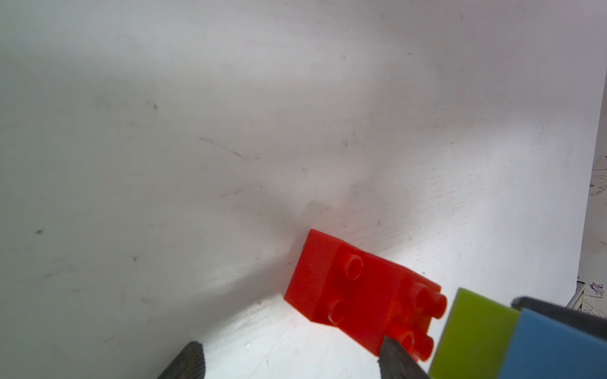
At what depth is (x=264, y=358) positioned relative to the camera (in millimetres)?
108

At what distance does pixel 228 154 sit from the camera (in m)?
0.09

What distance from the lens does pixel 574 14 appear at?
286 millimetres

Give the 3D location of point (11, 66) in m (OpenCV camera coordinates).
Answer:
(-0.067, -0.026, 0.060)

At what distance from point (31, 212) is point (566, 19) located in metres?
0.41

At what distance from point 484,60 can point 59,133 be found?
229 millimetres

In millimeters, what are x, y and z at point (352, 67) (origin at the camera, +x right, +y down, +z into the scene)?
(20, -49, 118)

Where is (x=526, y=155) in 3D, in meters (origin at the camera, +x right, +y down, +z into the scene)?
(0.202, -0.029, 0.253)

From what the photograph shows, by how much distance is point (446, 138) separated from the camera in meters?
0.17

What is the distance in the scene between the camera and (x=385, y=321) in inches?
3.58

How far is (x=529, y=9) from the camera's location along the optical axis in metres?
0.22

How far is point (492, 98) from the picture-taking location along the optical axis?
0.20m

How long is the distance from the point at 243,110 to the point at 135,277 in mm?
60

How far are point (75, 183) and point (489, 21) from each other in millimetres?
239

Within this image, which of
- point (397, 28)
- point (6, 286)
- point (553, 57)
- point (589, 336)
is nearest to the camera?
point (6, 286)

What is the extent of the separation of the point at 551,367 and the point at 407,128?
10.5cm

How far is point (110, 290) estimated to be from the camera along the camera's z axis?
7.4 centimetres

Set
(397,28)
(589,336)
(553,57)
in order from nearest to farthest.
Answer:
1. (589,336)
2. (397,28)
3. (553,57)

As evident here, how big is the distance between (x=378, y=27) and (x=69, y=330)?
154 mm

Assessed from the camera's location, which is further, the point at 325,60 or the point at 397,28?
the point at 397,28

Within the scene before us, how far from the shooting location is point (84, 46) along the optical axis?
0.219ft

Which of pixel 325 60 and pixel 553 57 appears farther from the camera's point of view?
pixel 553 57

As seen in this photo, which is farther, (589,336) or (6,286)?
(589,336)
